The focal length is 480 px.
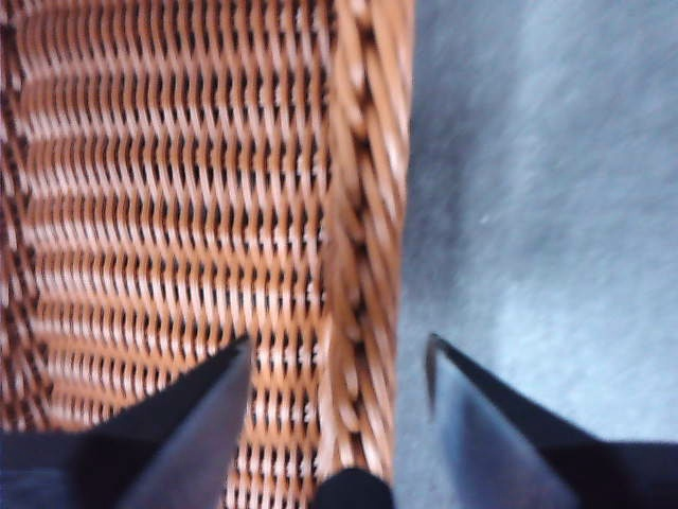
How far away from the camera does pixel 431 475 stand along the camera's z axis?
0.197 feet

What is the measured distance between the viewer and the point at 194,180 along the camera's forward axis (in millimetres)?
173

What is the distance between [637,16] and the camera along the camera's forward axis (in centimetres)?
13.6

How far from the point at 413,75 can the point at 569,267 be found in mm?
80

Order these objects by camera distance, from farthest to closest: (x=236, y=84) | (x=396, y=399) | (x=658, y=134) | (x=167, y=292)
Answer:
(x=167, y=292)
(x=236, y=84)
(x=658, y=134)
(x=396, y=399)

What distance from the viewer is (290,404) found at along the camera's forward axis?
0.09 meters

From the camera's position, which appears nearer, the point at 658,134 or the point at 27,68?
the point at 658,134

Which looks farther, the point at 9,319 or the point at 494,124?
the point at 9,319

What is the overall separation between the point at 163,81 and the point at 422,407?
0.14 metres

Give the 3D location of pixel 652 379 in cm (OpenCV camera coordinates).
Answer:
(9.7, 4.0, 15.3)

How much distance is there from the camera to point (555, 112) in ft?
0.48

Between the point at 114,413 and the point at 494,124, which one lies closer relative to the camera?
the point at 494,124

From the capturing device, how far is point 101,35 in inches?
6.85

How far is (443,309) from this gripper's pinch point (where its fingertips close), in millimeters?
49

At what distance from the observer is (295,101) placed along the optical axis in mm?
158

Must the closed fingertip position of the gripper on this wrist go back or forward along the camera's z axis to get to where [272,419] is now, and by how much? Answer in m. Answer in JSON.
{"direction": "back", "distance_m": 0.049}

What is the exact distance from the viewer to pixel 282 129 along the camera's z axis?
161 mm

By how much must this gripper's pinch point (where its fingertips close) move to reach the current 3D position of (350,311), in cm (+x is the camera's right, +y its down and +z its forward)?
(0.1, -1.1, -1.1)

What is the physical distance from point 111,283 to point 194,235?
0.144 ft

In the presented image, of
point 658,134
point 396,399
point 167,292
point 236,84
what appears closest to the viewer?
point 396,399

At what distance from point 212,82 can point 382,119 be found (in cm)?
8.1

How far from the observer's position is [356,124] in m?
0.12

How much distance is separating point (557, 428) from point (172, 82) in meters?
0.16

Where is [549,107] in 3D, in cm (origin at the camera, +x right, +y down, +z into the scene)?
(6.2, -4.4, 14.7)

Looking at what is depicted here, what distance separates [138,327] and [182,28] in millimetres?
113

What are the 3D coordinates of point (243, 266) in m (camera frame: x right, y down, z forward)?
(-0.038, 0.005, 0.174)

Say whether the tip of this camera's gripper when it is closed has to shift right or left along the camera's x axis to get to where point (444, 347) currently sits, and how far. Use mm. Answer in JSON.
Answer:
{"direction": "right", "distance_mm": 22}
